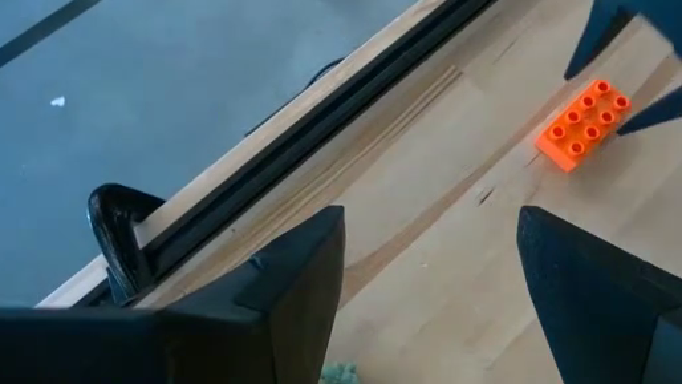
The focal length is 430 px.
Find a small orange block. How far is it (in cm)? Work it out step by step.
Position in the image: (588, 120)
Edge pixels: (550, 159), (617, 92)
Span in pixels = √((617 - 550)² + (159 - 92)²) = 95 px
True span ≈ 6.6 cm
Depth = focal length × true span / span in pixels = 430 × 6.6 / 95 = 29.9 cm
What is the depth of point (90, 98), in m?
1.34
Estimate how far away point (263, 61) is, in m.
1.35
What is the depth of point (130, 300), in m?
0.28
